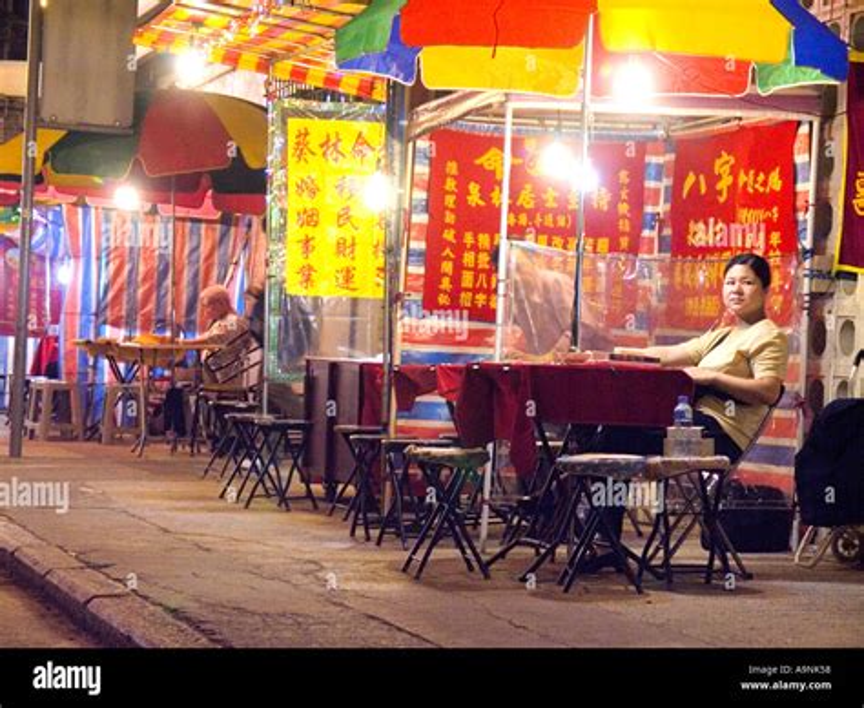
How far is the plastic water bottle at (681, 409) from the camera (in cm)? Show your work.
Endpoints: (683, 395), (683, 426)
True size ≈ 17.2 cm
Size in pixels = 426 − 395 = 31 px
Focal length ≈ 1740 px
Depth = focal length × true size ÷ size in pixels = 1740 × 17.2 ÷ 31 = 965.4 cm
